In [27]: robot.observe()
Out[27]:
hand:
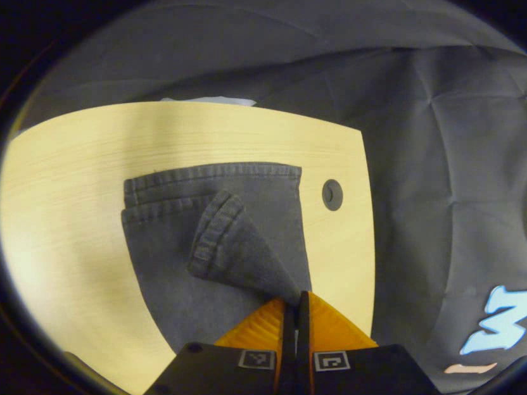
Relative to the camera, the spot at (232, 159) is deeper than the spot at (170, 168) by 4.4 cm.
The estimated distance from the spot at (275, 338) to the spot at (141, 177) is 20.5 cm.
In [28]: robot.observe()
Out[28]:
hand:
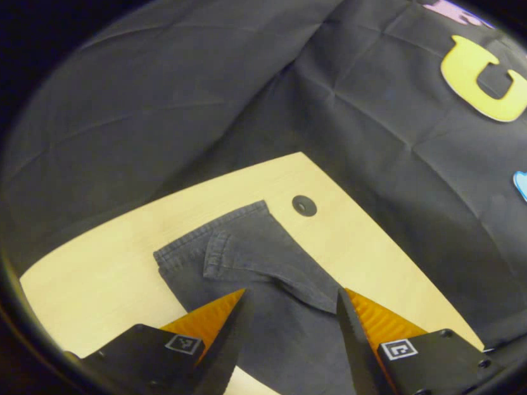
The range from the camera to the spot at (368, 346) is 5.3 cm.
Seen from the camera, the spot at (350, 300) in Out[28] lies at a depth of 10.3 cm.
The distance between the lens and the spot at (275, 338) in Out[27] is 7.2 cm.
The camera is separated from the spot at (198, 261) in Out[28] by 28.5 cm.
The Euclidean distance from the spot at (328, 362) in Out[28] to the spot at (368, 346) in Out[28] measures 25.4 cm.
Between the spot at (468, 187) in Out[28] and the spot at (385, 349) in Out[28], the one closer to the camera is the spot at (385, 349) in Out[28].
